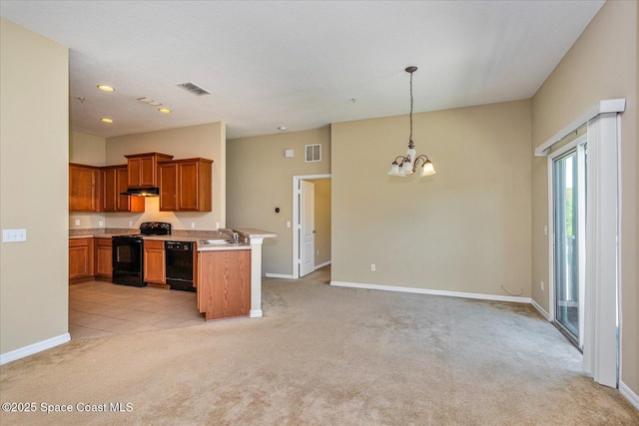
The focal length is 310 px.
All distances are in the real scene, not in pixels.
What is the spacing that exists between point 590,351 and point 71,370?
425 cm

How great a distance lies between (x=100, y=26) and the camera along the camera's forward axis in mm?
2803

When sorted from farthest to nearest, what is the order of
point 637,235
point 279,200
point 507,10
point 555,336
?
point 279,200, point 555,336, point 507,10, point 637,235

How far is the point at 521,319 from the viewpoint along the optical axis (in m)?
3.81

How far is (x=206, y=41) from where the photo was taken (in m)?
3.04

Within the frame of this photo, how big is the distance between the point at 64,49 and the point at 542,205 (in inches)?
229

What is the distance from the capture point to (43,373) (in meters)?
2.51

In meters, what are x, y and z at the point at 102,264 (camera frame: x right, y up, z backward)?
(-4.30, -1.03, -6.09)

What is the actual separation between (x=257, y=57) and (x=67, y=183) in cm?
240

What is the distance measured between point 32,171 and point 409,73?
4075 millimetres

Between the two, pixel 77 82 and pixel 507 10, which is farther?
pixel 77 82

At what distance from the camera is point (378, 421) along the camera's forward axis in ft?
6.35

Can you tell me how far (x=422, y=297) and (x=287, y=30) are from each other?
407cm

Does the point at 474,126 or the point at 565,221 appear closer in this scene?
the point at 565,221

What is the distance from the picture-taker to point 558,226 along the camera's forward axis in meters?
3.68

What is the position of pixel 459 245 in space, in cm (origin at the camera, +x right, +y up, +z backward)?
(222, -52, -486)

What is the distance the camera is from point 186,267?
17.3ft

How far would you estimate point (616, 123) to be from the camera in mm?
2309

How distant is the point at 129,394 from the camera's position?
2.22 m

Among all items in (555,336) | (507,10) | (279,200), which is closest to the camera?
(507,10)

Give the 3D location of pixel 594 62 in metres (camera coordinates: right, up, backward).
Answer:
(2.40, 1.31, -2.68)

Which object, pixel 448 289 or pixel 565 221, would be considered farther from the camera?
pixel 448 289

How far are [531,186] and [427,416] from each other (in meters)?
3.88
